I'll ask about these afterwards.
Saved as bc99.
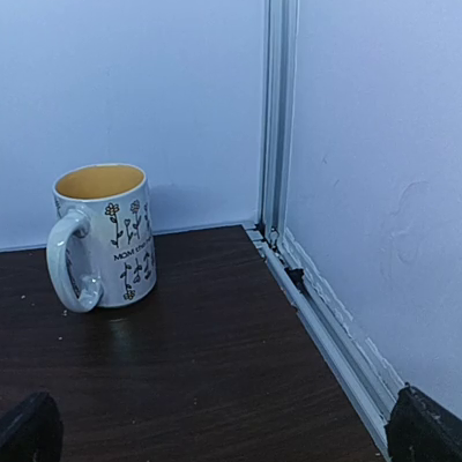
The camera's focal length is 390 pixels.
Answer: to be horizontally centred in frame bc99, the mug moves right.
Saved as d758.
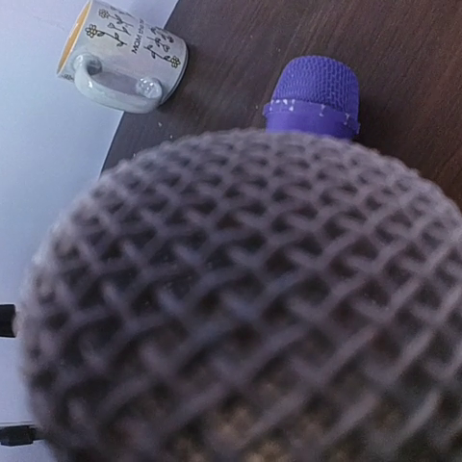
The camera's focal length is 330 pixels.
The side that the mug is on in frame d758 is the left.
